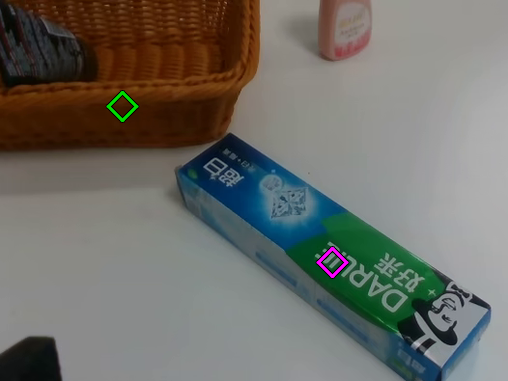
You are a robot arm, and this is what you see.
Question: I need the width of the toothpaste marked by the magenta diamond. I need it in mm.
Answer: 67 mm.

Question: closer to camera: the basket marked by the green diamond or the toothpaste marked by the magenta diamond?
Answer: The toothpaste.

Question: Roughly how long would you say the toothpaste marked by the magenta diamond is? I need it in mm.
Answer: 236 mm.

